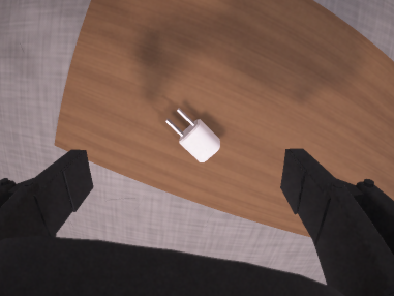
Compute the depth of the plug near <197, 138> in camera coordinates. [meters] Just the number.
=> 0.189
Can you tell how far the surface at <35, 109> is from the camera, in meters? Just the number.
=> 0.206
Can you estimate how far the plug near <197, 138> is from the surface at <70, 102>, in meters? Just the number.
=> 0.122
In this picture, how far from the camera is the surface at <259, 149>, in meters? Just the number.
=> 0.216
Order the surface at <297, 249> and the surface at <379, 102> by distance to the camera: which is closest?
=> surface at <379, 102>
